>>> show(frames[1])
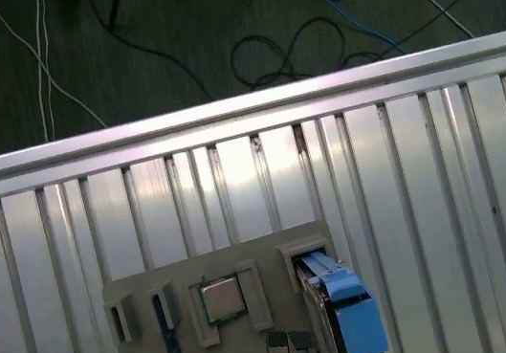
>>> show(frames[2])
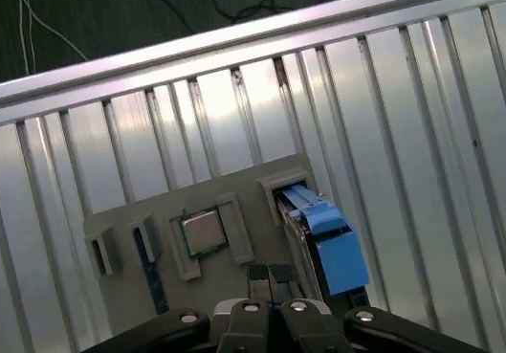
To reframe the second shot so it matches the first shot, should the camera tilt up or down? up
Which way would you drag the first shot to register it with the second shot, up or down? up
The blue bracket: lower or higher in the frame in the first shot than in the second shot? lower
